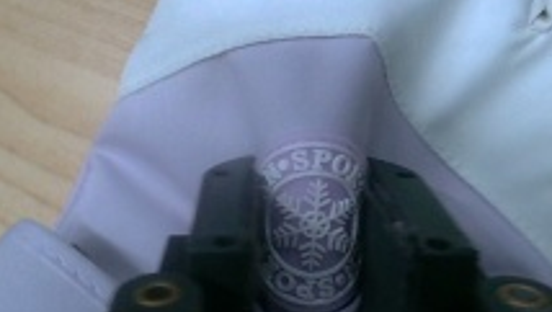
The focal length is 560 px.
Would you say the spot at 161,233 lies more than 200 mm from where the camera is? (yes/no)
Answer: no
Find the distance between the spot at 290,45 and the camera. Give it in millimeters.
Answer: 90 mm
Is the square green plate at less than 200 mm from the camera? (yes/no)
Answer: square green plate not found
What's the depth to the round snowflake badge, in millimeters?
Answer: 87 mm
